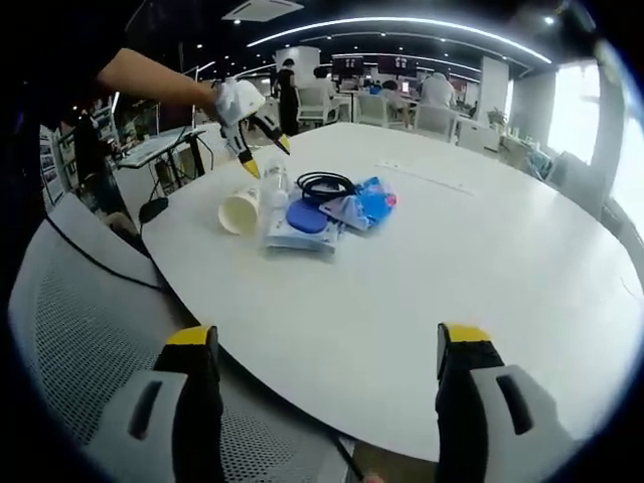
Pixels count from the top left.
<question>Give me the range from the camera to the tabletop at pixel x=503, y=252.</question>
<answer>approx. 29.4 cm</answer>
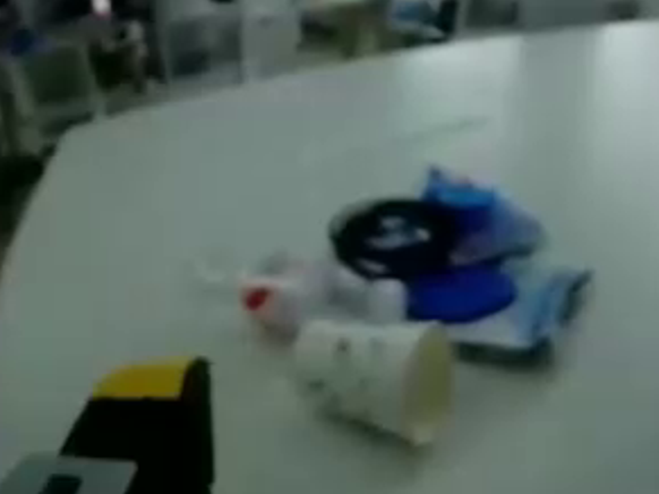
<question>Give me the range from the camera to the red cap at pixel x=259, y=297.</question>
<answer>approx. 35.1 cm</answer>
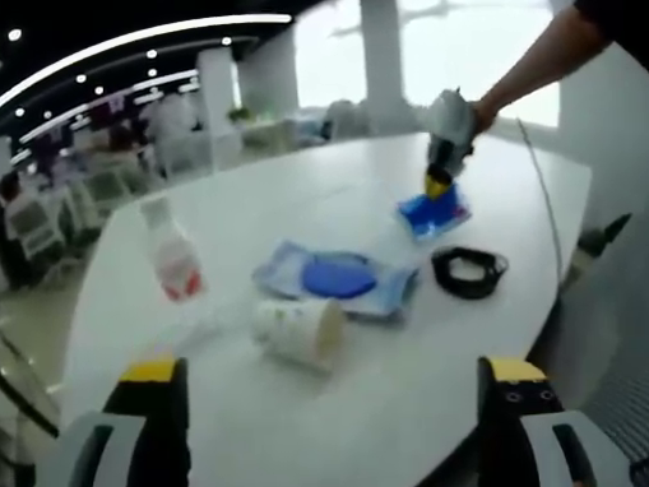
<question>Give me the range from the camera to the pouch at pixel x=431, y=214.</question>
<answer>approx. 45.3 cm</answer>
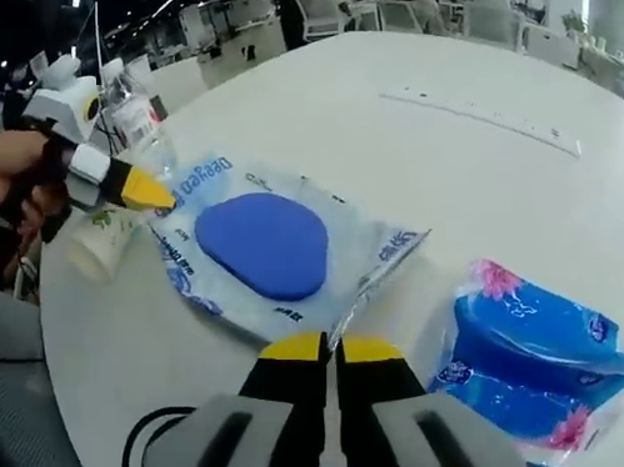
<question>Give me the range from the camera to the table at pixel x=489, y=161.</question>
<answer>approx. 20.8 cm</answer>
